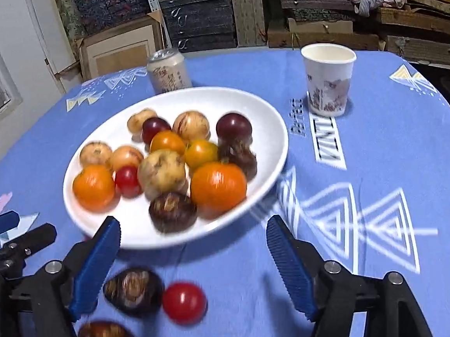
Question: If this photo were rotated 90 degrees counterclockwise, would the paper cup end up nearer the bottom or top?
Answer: Top.

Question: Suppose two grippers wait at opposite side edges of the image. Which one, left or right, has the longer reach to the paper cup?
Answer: Left.

